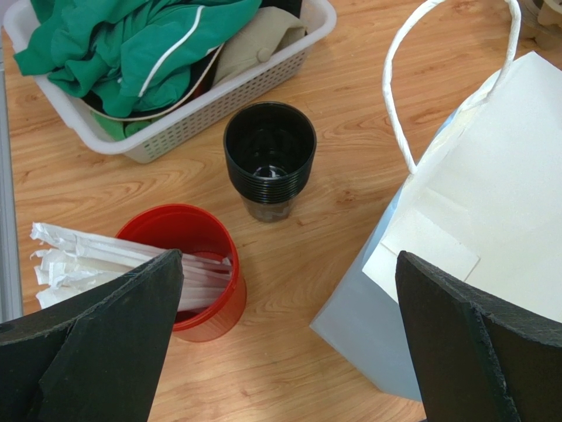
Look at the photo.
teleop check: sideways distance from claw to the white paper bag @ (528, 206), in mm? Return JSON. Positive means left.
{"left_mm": -224}

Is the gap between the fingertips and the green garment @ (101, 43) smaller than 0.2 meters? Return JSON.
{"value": false}

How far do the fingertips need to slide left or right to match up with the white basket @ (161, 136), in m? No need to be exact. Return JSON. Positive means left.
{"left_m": 0.15}

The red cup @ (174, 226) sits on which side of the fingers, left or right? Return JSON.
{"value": "left"}

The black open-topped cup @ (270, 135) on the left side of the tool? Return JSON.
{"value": true}

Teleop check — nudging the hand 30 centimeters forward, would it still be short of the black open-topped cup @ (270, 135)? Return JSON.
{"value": false}

